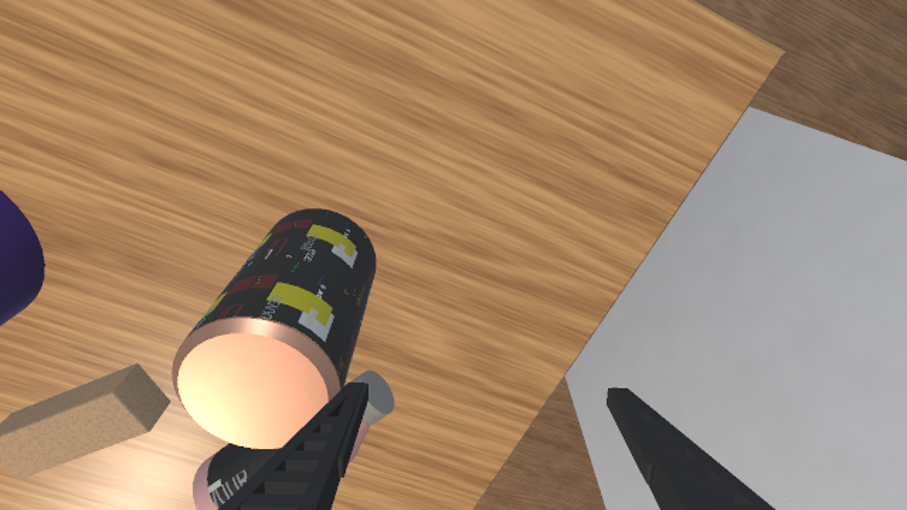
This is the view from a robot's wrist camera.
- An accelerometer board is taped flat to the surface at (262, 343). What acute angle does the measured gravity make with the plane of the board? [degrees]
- 89 degrees
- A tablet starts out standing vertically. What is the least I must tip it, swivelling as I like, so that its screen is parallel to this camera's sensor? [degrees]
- 64 degrees
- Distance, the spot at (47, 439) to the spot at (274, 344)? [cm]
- 25.8 centimeters
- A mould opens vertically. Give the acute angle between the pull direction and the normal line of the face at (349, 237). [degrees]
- 90 degrees
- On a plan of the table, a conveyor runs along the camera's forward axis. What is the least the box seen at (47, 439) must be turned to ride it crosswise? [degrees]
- 23 degrees
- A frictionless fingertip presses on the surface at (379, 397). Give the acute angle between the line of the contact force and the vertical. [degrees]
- 90 degrees
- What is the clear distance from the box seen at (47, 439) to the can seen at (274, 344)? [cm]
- 12.0 centimeters
